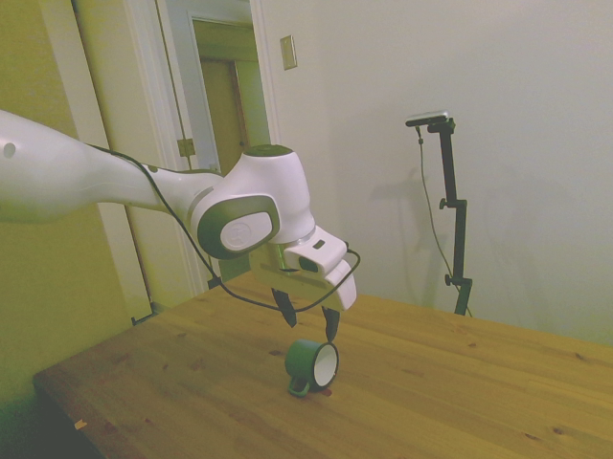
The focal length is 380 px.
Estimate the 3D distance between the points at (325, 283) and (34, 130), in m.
0.400
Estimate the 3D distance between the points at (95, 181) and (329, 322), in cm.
40.0
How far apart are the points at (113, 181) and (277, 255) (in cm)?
24.2
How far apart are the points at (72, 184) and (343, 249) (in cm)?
35.0
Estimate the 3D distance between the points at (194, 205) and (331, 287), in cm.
22.8
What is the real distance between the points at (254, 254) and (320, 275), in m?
0.146
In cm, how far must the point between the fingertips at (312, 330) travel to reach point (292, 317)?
4.4
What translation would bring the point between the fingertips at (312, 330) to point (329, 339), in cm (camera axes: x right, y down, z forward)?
2.8, 0.7, -3.6
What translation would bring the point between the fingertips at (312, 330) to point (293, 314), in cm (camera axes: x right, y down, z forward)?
-3.5, -2.7, 1.3
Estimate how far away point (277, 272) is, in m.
0.632
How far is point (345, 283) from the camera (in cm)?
55.9
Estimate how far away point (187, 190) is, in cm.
54.5
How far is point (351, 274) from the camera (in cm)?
57.0
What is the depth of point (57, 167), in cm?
36.9
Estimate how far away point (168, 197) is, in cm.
55.0
